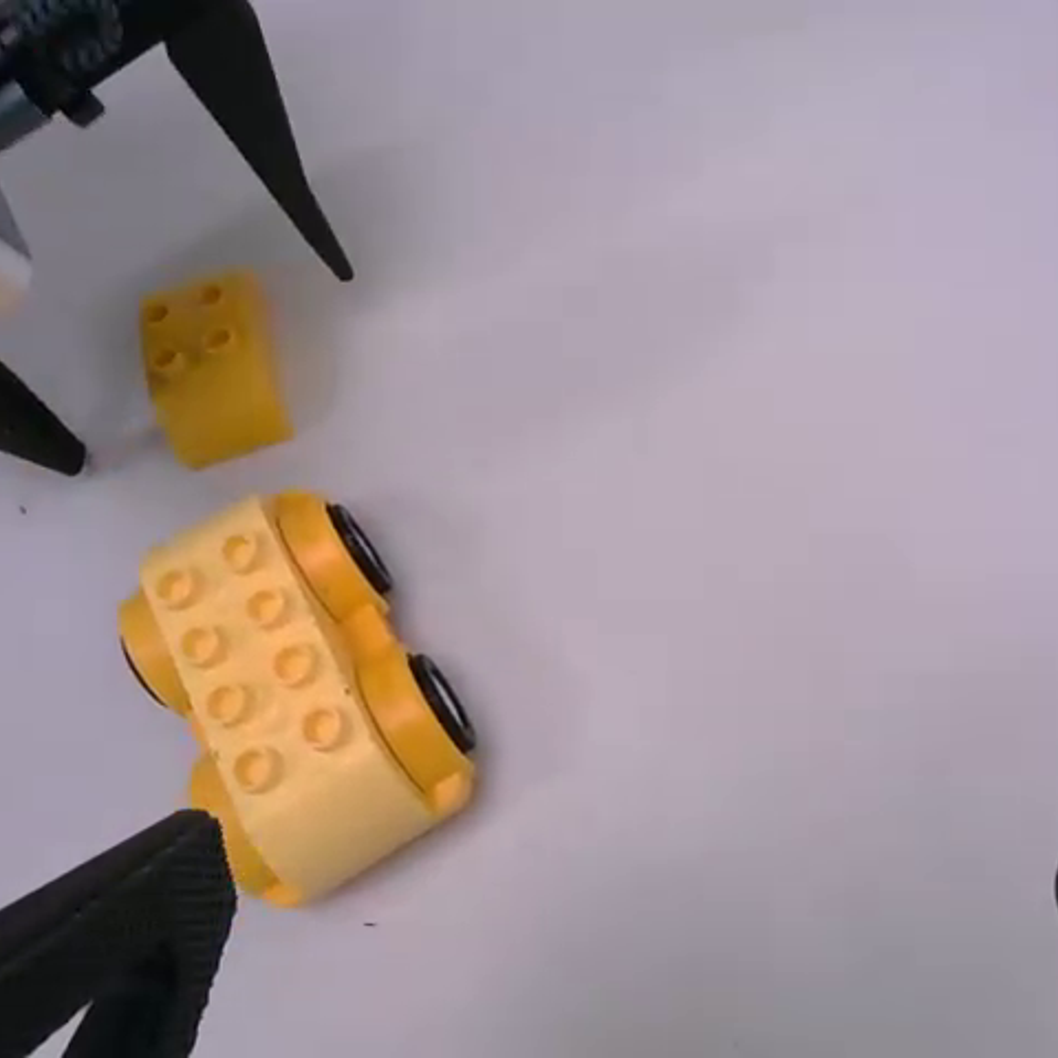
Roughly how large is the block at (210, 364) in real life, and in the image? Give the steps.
True size: about 5.1 cm
Opposite edges: (193, 286), (230, 456)
Size in pixels = sqrt((230 - 193)^2 + (456 - 286)^2) = 174 px
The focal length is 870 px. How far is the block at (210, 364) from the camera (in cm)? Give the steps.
Depth = focal length * true size / size in pixels = 870 * 5.1 / 174 = 25.5 cm
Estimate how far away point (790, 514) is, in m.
0.24
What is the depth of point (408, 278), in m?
0.28
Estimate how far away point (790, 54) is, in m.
0.31
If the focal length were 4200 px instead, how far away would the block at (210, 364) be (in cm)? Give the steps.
Depth = focal length * true size / size in pixels = 4200 * 5.1 / 174 = 123.1 cm
